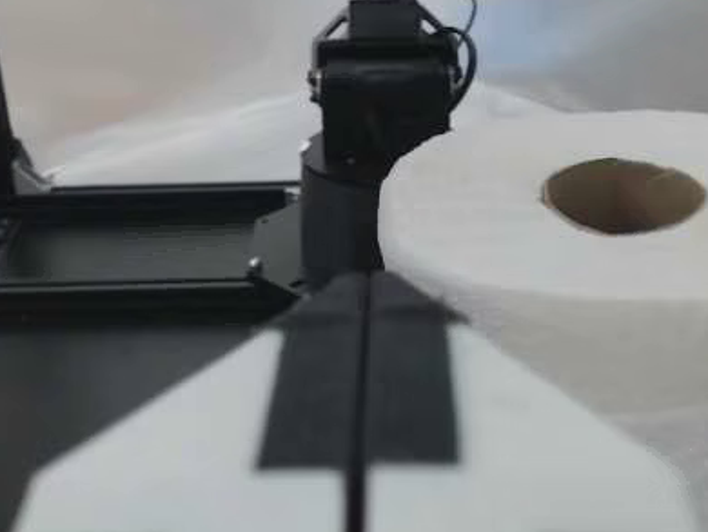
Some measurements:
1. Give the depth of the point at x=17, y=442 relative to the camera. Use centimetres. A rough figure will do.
Approximately 68 centimetres.
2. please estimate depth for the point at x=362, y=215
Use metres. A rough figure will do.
Approximately 0.76 metres.
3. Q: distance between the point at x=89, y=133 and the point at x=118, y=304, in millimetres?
Approximately 296 millimetres.
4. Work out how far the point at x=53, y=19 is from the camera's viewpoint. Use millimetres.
Approximately 1017 millimetres.
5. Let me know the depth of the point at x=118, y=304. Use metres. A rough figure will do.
Approximately 0.83 metres.
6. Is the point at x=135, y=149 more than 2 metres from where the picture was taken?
No.
